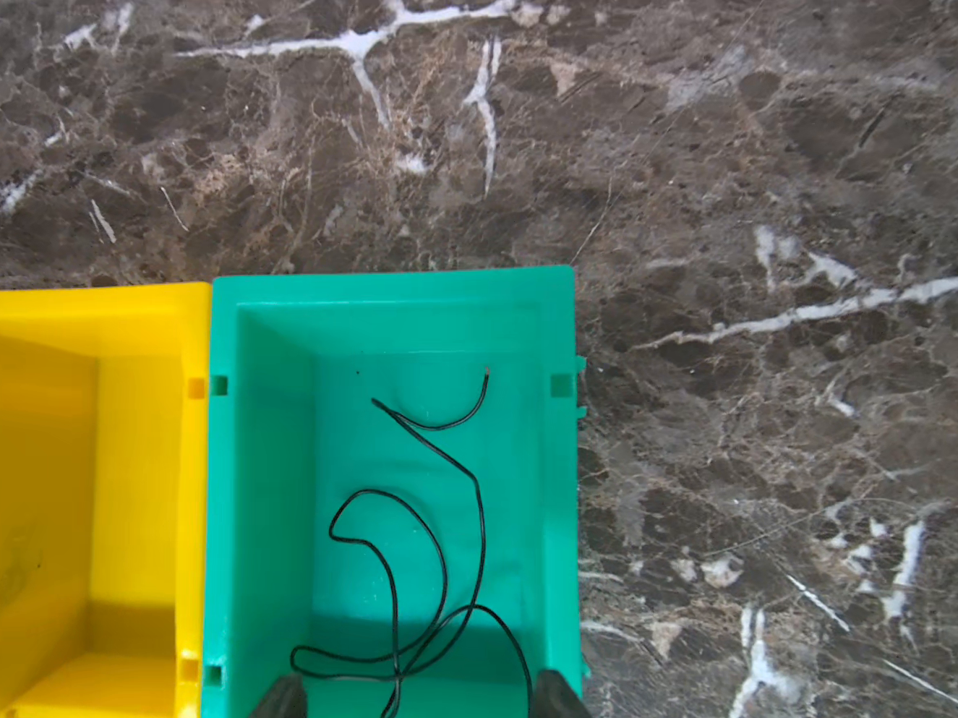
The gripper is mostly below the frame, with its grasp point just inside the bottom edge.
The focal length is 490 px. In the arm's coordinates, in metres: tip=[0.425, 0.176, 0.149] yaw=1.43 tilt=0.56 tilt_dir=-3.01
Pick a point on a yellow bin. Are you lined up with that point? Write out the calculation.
Yellow bin: pixel (54, 518)
Where the gripper would land: (461, 560)
Error right in the picture ≈ -0.190 m
Error up in the picture ≈ 0.018 m
Picture right, in the arm's axes = (cos(yaw), sin(yaw)) = (cos(1.43), sin(1.43)) = (0.140, 0.990)
Picture up, in the arm's axes = (-sin(yaw), cos(yaw)) = (-0.990, 0.140)
Move = error right · picture right + error up · picture up = -0.190 · (0.140, 0.990) + 0.018 · (-0.990, 0.140) = (-0.044, -0.186) m
New position = tip + move = (0.425, 0.176) + (-0.044, -0.186) = (0.381, -0.010) m
Length of the move = √((-0.044)² + (-0.186)²) = 0.191 m
Lined up (within 0.02 m)? 0.191 ≥ 0.02, so no
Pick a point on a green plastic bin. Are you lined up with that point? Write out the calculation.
Green plastic bin: pixel (426, 331)
Where the gripper would land: (461, 560)
Error right in the picture ≈ -0.010 m
Error up in the picture ≈ 0.090 m
Picture right, in the arm's axes = (cos(yaw), sin(yaw)) = (cos(1.43), sin(1.43)) = (0.140, 0.990)
Picture up, in the arm's axes = (-sin(yaw), cos(yaw)) = (-0.990, 0.140)
Move = error right · picture right + error up · picture up = -0.010 · (0.140, 0.990) + 0.090 · (-0.990, 0.140) = (-0.090, 0.003) m
New position = tip + move = (0.425, 0.176) + (-0.090, 0.003) = (0.335, 0.179) m
Length of the move = √((-0.090)² + 0.003²) = 0.090 m
Lined up (within 0.02 m)? 0.090 ≥ 0.02, so no
